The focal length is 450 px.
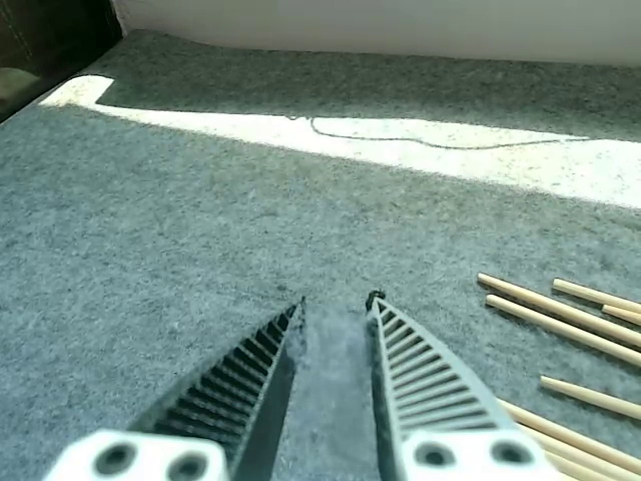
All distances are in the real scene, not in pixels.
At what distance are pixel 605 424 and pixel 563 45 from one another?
327mm

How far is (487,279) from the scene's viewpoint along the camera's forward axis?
0.240m

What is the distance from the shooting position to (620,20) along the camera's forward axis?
0.359 m

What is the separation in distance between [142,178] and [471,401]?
32.1 centimetres

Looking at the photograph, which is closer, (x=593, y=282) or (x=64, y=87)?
(x=593, y=282)

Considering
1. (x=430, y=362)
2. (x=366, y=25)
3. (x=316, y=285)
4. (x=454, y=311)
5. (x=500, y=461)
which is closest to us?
(x=500, y=461)

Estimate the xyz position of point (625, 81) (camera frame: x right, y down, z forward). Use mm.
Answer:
(246, -127, 363)

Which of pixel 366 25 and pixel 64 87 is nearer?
pixel 366 25

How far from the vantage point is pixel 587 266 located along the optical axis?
0.245 metres

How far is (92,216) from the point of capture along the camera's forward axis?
0.327 m

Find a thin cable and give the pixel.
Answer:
[420,141]

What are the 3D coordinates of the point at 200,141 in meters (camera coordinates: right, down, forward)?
(-0.100, -0.082, 0.379)

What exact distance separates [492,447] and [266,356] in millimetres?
56

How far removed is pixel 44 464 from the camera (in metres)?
0.206

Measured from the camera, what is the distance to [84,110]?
440 mm

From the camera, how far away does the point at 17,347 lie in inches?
10.00

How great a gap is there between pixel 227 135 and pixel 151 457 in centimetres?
33.5

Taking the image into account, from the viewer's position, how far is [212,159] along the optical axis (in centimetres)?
35.9
